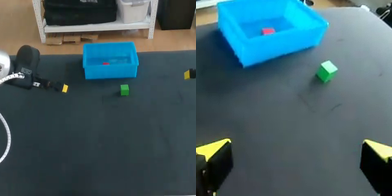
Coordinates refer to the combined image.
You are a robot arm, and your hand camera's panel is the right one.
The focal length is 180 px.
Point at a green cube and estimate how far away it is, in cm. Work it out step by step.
Location: (325, 70)
Edge pixels: (318, 79), (333, 64)
Size in pixels = √((333 - 318)² + (79 - 64)²) = 21 px
Actual size ≈ 4.7 cm
Distance = focal length × actual size / size in pixels = 180 × 4.7 / 21 = 40.3 cm
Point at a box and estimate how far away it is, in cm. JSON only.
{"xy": [238, 42], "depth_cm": 33.2}
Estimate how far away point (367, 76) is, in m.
0.447
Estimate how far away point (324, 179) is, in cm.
24.2
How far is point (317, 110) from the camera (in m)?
0.328
